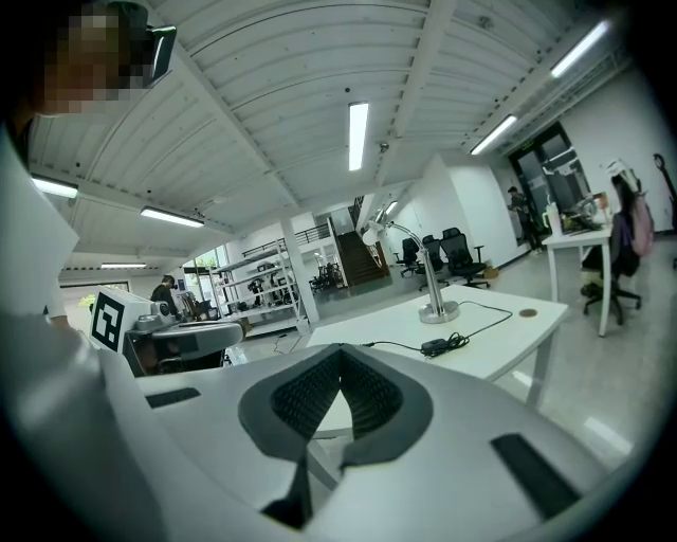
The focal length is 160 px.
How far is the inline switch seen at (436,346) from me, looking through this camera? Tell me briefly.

Looks like 1.1 ft.

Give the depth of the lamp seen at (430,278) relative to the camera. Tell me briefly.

It's roughly 1.7 ft from the lens.

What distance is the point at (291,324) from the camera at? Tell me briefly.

Roughly 10.6 ft from the viewpoint.

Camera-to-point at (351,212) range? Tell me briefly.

I'd estimate 17.5 ft.

